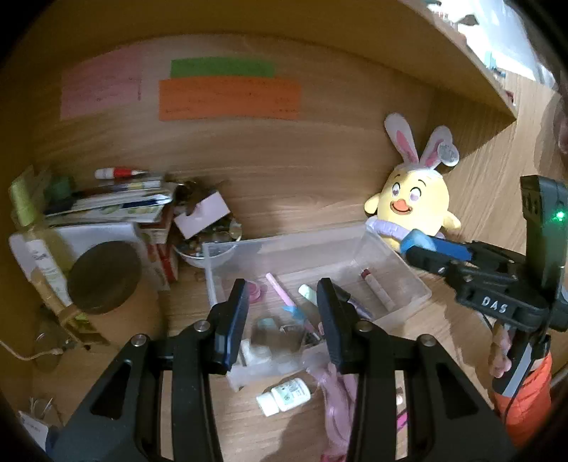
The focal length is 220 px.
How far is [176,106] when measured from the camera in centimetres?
24.1

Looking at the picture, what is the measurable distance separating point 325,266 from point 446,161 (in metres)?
0.323

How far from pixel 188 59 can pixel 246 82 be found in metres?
0.093

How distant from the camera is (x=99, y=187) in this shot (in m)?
0.243

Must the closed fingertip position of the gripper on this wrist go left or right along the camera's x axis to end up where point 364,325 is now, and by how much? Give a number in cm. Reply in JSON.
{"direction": "right", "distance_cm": 3.2}

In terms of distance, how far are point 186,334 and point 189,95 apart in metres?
0.298

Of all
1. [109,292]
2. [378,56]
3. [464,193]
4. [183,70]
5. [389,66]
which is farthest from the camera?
[464,193]

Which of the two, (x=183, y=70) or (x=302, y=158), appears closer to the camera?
(x=183, y=70)

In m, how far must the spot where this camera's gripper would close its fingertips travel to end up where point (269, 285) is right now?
0.193

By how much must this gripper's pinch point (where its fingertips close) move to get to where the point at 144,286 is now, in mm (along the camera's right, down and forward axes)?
(-134, 20, 45)

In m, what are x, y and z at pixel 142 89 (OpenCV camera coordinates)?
(-0.195, -0.194, 0.206)

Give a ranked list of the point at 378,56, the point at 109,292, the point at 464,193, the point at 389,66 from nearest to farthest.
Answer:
the point at 109,292
the point at 378,56
the point at 389,66
the point at 464,193

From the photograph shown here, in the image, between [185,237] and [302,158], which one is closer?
[185,237]

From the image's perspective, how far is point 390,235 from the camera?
0.360 metres

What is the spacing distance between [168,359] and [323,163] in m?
0.374

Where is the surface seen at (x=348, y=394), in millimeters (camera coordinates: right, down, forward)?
(66, 166, 168)

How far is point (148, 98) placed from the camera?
0.218m

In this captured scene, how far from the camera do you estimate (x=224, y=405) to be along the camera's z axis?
0.556 ft

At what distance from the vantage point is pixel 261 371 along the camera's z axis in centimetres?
16.1

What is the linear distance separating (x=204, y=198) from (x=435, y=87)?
527 millimetres

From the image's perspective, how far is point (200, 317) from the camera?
25.6 cm

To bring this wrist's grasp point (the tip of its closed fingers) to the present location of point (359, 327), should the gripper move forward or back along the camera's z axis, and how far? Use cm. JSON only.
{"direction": "back", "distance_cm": 5.5}

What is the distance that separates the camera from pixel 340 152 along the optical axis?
37.3 centimetres

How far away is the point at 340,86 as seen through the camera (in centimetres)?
29.6

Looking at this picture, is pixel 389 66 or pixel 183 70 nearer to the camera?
pixel 183 70

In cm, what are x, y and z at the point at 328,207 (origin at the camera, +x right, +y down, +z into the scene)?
(9.2, -4.7, 44.1)

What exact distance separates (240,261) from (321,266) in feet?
0.466
